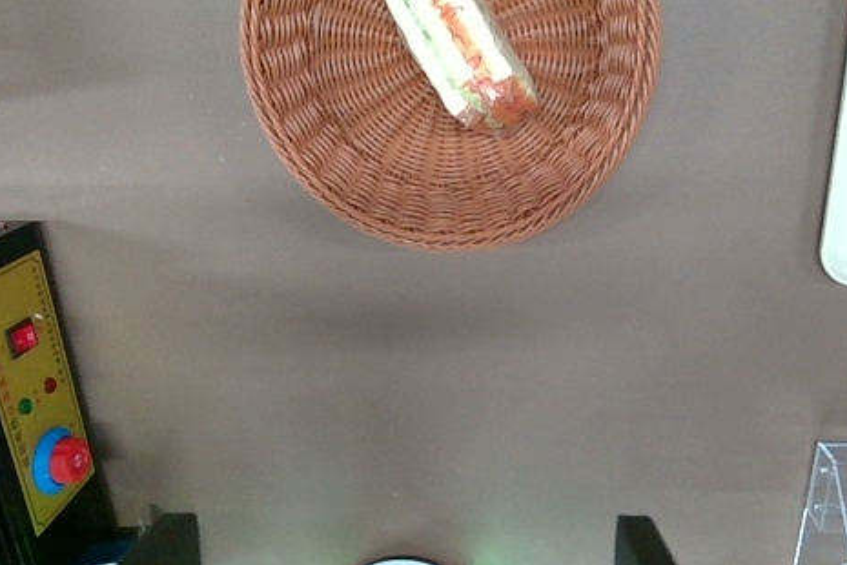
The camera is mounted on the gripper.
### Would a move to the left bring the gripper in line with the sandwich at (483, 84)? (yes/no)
no

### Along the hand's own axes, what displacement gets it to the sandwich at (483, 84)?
1.0 in to the right, 5.4 in up, 11.4 in forward

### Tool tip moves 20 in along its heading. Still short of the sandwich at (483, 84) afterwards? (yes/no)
no

